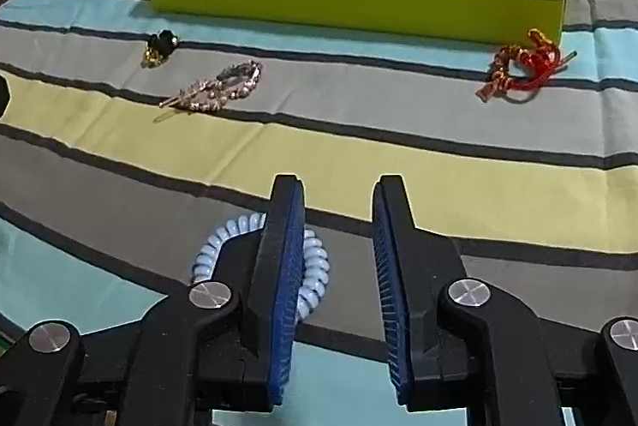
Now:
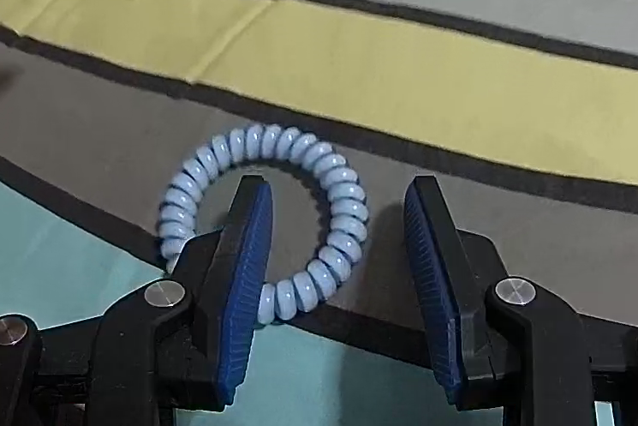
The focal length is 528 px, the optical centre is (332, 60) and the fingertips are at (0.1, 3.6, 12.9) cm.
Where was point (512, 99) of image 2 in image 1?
[431, 189]
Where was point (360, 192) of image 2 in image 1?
[324, 252]
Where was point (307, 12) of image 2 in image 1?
[288, 133]
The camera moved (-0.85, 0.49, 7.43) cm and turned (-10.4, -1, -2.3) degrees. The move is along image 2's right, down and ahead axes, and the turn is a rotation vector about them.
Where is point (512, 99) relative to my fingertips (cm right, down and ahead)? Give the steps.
In image 1: (431, 189)
Lens distortion: small
Corrected for the turn = (431, 189) rotated by (10.4, 1, 2.3) degrees = (434, 95)
Shift in x = 434 - 512 = -78 px
Pixels from centre = 434 - 332 = 102 px
Depth = (focal length * move right - pixels from centre * move ahead) / shift = (528 * (-0.85) - 102 * 7.43) / (-78) = (-448.8 - 757.86) / (-78) = -1206.66 / (-78) = 15.5 cm
Right of the camera ≈ 5.5 cm
Down from the camera ≈ 1.2 cm
Offset = (right, down, depth) - fingertips = (5.5, 1.2, 15.5) - (0.1, 3.6, 12.9) = (5.4, -2.4, 2.6) cm
Between the fingers? no
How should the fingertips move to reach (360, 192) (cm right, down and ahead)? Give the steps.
In image 1: (324, 252)
Lens distortion: too large to triangulate
Depth by eye ≈ 12.7 cm
Right of the camera = (x - centre x) * depth / focal length = (360 - 332) * 12.7 / 528 = 0.7 cm
Down from the camera = (y - centre y) * depth / focal length = (192 - 60) * 12.7 / 528 = 3.2 cm
Offset = (right, down, depth) - fingertips = (0.7, 3.2, 12.7) - (0.1, 3.6, 12.9) = (0.6, -0.4, -0.2) cm
Between the fingers? yes
